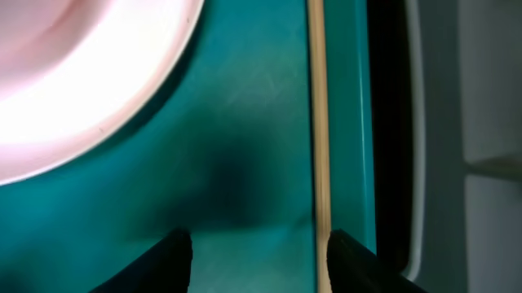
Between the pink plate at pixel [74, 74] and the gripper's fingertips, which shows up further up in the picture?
The pink plate at pixel [74, 74]
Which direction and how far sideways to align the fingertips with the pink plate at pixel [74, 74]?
Left: 7.6cm
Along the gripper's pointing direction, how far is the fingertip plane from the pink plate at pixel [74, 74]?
3.8cm
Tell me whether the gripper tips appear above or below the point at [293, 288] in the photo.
Above
